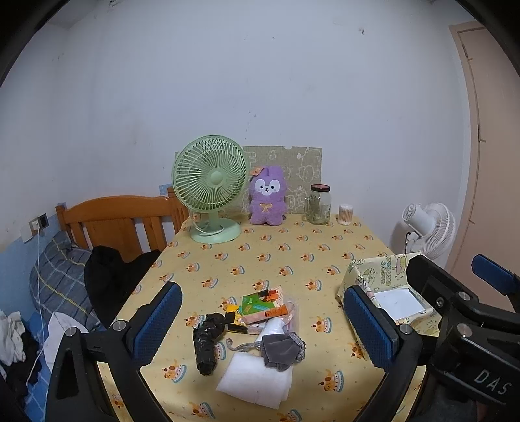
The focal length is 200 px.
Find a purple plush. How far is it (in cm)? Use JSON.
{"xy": [268, 188], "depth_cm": 71.3}
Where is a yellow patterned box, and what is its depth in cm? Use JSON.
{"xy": [382, 274], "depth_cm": 34.0}
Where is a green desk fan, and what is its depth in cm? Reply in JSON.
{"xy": [210, 169], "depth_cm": 49.3}
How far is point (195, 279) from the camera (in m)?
0.449
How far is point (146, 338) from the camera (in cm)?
6.5
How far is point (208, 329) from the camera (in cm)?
26.9
